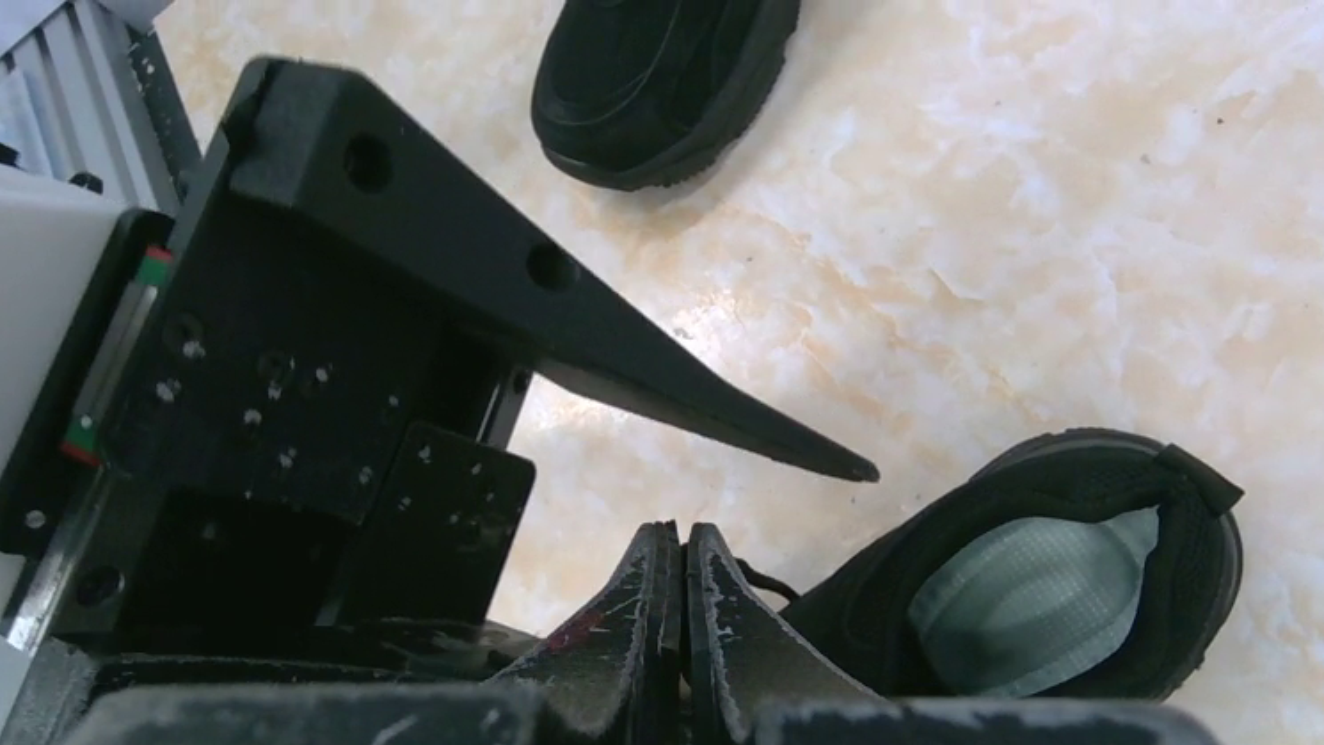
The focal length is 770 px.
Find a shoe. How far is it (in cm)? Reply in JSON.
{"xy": [658, 70], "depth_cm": 31.3}
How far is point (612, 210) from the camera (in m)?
0.375
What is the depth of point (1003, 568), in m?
0.243
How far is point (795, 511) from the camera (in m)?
0.322
